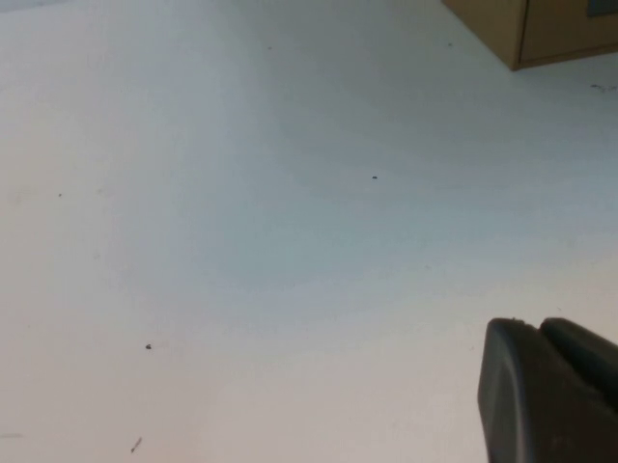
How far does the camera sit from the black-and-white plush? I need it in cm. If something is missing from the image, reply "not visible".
not visible
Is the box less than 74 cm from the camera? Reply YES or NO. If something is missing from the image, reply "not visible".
YES
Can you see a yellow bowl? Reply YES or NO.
NO
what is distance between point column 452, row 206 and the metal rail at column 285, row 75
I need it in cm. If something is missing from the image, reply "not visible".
not visible
